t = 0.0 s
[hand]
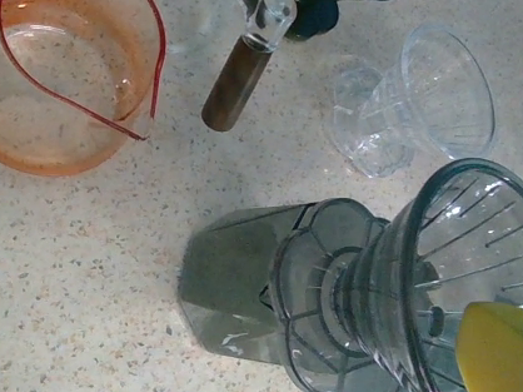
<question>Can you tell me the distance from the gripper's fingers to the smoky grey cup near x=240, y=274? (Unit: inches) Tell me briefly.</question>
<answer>Estimated at 6.0 inches.</answer>
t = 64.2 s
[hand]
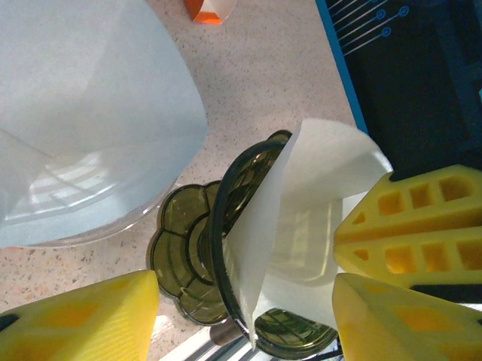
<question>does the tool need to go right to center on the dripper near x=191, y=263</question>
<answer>No</answer>
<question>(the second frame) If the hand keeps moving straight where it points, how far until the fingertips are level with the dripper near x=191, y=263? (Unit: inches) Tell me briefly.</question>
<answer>Looks like 2.9 inches.</answer>
